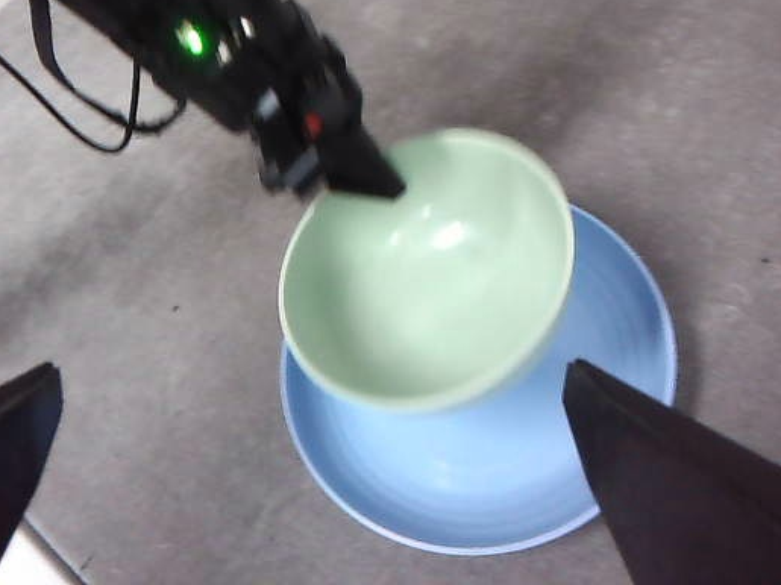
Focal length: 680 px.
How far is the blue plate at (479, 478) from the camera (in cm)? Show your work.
True size ≈ 18.5 cm
Edges: (323, 489), (670, 322)
Size in the image = √((670 − 323)² + (489 − 322)²) = 385 px
Distance from the camera = focal length × true size ÷ size in the image = 680 × 18.5 ÷ 385 = 32.7 cm
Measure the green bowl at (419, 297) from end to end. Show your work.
True size ≈ 13.9 cm
Edges: (299, 363), (562, 189)
Size in the image = √((562 − 299)² + (363 − 189)²) = 315 px
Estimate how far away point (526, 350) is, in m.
0.276
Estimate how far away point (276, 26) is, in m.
0.281
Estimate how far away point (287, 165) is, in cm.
30.9
